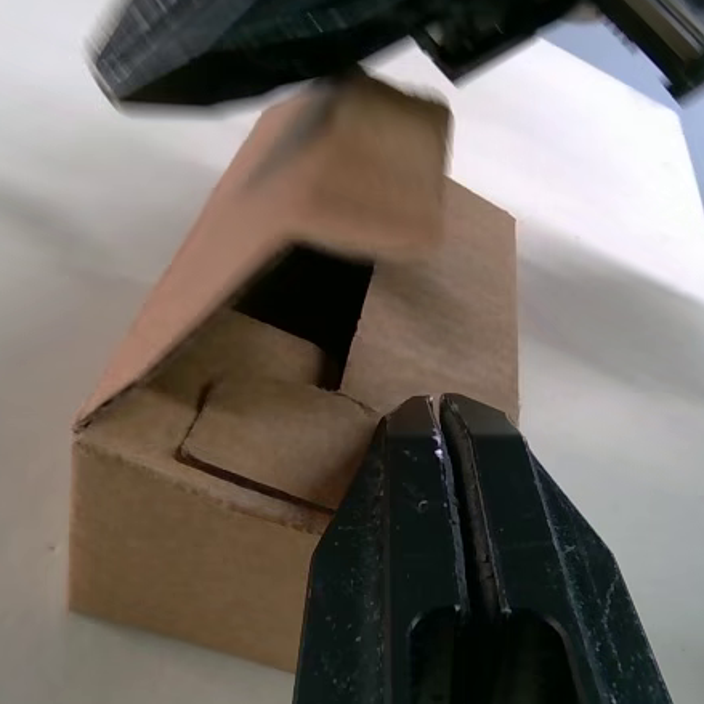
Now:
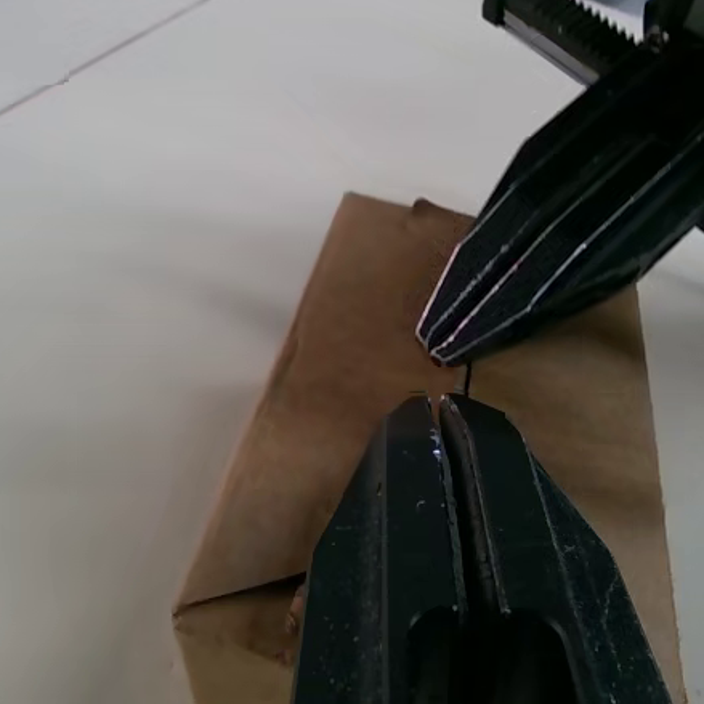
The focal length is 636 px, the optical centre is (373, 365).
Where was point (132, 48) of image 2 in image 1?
out of view
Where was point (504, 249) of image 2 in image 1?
moved
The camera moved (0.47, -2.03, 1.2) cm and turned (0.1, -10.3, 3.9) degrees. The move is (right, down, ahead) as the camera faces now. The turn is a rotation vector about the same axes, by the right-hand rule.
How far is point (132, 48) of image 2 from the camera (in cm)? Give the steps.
Match in image 1: out of view, so can't triangulate
Estimated depth ≈ 29.1 cm
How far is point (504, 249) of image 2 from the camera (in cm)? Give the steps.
Match in image 1: it moved, so can't triangulate
Estimated depth ≈ 11.4 cm
